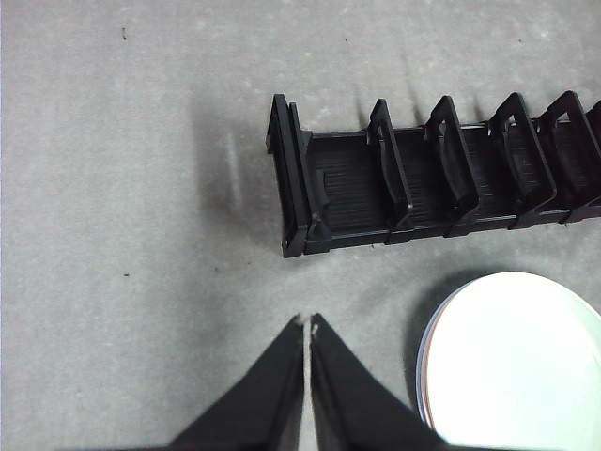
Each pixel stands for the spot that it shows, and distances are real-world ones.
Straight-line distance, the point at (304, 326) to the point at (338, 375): 26.5cm.
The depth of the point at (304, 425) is 34.5cm.
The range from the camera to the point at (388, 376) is 37.0cm.
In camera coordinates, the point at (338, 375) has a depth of 8.7cm.
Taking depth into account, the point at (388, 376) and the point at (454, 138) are 21.6cm apart.
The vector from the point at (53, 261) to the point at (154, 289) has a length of 8.5cm.
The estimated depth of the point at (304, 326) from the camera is 34.7cm.
